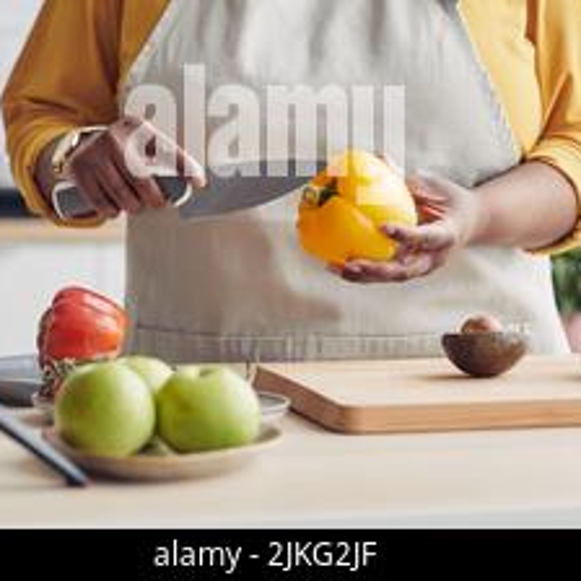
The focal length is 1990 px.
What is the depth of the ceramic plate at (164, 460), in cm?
169.9
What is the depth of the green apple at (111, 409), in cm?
169.1
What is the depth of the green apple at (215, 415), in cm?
170.9
